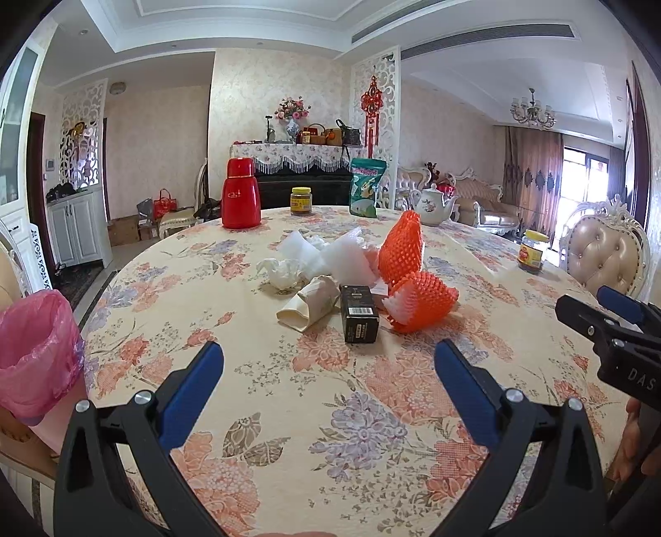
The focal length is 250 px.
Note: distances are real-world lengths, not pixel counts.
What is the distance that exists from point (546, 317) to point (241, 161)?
90.8 centimetres

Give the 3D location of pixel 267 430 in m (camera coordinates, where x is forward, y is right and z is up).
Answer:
(0.182, -0.053, -0.135)

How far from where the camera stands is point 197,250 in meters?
0.595

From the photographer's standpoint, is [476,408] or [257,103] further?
[257,103]

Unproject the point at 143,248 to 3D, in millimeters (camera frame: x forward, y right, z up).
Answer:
(2895, -2628, 336)

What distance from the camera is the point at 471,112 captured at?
383.3 centimetres

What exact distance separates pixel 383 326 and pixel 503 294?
0.293 meters

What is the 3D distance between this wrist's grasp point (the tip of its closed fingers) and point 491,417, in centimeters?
8.9

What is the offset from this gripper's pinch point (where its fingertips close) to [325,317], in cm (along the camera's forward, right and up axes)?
(22.1, -0.6, -2.9)

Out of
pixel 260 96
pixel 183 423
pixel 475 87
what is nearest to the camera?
pixel 183 423

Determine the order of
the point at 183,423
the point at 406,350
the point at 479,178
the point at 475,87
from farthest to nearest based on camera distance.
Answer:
1. the point at 479,178
2. the point at 475,87
3. the point at 406,350
4. the point at 183,423

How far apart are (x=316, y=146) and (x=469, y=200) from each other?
2.688 metres

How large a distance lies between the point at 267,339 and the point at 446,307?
0.237 m

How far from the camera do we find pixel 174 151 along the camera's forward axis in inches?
122.66

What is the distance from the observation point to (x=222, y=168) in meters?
2.502

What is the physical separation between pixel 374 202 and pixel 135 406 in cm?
101.8

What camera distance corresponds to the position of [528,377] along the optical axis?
0.222m

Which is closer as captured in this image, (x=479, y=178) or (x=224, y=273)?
(x=224, y=273)

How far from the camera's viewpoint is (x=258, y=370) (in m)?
0.248

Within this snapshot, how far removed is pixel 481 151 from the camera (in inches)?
167.95

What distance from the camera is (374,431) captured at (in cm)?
18.5

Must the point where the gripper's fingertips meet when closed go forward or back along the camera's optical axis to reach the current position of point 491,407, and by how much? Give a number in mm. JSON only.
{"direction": "back", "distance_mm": 69}

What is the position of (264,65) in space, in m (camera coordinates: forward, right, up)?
(2.201, -0.771, 2.447)

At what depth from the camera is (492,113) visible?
365.1 centimetres

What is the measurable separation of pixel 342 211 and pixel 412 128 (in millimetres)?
3323

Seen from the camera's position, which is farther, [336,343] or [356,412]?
[336,343]

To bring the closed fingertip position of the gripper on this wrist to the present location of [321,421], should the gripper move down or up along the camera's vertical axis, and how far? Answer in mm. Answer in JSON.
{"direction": "down", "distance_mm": 96}
